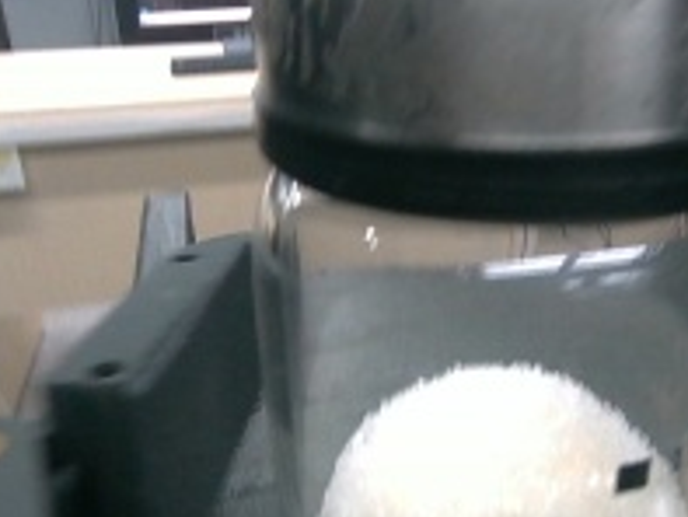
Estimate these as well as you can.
> Which is closer to the camera if you compare the spot at pixel (x=616, y=137) and the spot at pixel (x=130, y=490)?
spot at pixel (x=616, y=137)
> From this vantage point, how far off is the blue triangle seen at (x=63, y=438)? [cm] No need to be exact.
Not in frame.
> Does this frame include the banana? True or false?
False.
> At which pixel can you see a grey metal lid, and how far away, in cm?
(x=522, y=54), 6 cm
> Estimate the true distance between the spot at pixel (x=47, y=316) and the spot at pixel (x=130, y=204). [cm] No need to be exact.
27
